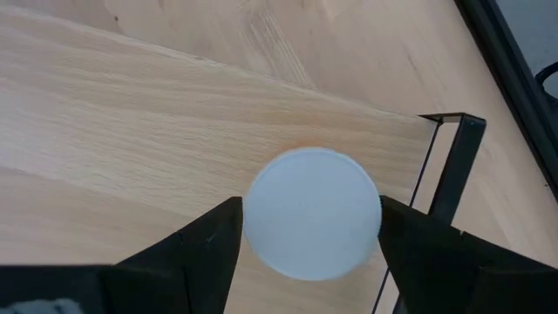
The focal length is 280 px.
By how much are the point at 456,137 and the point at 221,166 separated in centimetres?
11.6

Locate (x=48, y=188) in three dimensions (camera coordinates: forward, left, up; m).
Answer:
(0.166, 0.138, -0.018)

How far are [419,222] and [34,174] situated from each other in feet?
0.669

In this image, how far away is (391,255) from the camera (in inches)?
3.63

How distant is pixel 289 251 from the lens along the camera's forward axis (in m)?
0.092

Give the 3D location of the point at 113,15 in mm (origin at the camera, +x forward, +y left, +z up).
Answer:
(290, 173, 149)

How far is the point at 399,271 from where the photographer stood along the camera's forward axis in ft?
0.285

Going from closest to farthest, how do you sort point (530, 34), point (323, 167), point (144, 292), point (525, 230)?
point (144, 292), point (323, 167), point (530, 34), point (525, 230)

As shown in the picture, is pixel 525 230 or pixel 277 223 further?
pixel 525 230

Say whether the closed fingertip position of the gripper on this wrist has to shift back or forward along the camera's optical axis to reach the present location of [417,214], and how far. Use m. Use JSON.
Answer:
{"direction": "back", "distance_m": 0.023}

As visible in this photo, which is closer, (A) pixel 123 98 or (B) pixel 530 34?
(A) pixel 123 98

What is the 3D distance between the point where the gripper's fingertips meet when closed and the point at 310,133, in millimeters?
56

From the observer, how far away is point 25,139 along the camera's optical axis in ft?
0.533

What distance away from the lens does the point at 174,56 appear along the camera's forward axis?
15.3 cm

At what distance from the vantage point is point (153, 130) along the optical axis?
0.159 m

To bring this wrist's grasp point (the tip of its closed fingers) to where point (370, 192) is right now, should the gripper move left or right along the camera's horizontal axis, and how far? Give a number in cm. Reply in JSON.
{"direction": "right", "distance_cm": 1.9}

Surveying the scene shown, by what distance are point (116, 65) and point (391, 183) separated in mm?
166

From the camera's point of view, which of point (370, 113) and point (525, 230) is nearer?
point (370, 113)

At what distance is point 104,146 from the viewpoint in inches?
6.34

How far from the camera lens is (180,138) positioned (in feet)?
0.520

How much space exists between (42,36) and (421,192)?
0.228 metres

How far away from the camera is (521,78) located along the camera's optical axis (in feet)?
0.871

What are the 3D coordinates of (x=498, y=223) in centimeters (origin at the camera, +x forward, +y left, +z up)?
(30.2, -23.6, -7.1)

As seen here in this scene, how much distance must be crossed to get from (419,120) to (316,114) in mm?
56

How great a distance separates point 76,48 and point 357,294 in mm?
212

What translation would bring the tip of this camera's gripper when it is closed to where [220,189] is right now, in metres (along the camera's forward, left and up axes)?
(0.052, 0.045, 0.001)

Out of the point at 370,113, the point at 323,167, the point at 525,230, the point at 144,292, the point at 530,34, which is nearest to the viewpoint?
the point at 144,292
